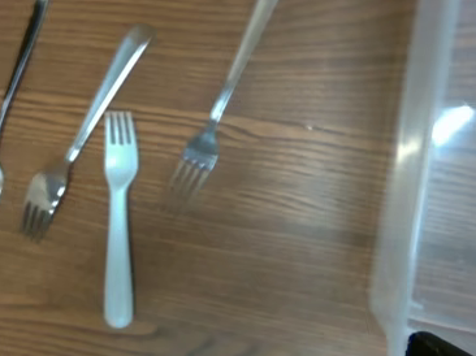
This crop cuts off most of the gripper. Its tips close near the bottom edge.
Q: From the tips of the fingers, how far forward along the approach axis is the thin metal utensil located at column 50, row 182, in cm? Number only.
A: 22
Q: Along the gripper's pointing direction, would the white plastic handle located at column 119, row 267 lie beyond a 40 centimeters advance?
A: No.
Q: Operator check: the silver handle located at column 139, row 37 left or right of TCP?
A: left
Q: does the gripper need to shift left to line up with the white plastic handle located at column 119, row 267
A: Yes.
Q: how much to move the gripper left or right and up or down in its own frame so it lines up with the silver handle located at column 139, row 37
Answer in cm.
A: left: 4 / up: 4
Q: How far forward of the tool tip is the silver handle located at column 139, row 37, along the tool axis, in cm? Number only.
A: 26
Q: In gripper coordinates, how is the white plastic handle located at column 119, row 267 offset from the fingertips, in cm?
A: left: 6 / down: 11 / forward: 19
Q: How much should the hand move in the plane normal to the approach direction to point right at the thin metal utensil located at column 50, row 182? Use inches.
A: left: 4 / down: 2
